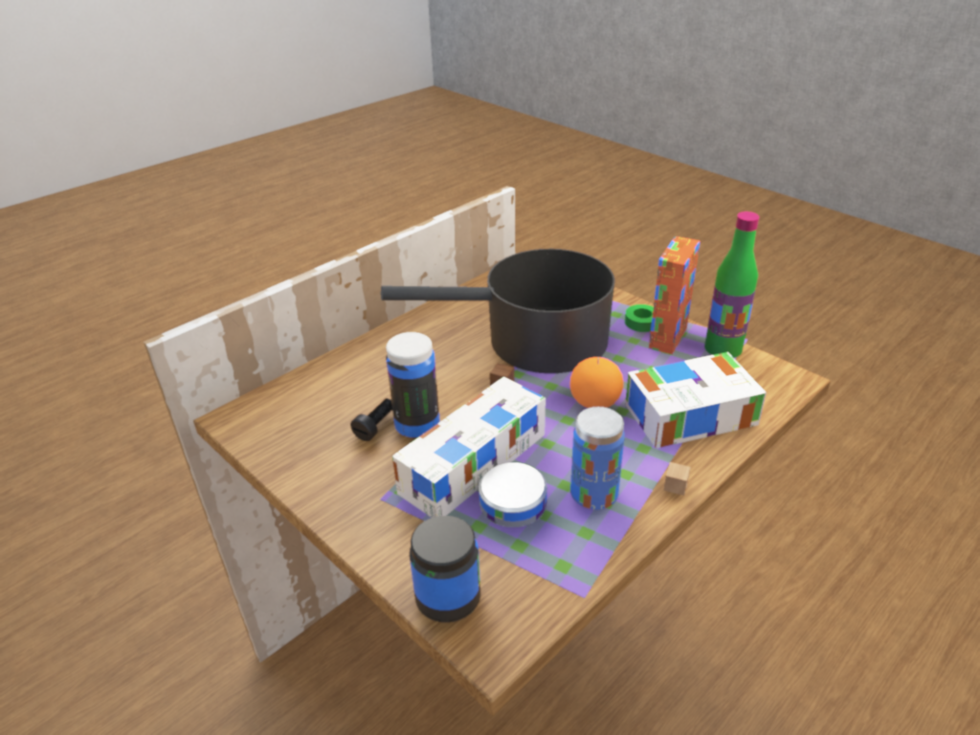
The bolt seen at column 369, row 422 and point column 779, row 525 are 1.16 m apart.
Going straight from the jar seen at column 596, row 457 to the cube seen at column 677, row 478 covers 0.13 m.
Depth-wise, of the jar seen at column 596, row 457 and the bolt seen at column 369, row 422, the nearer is the jar.
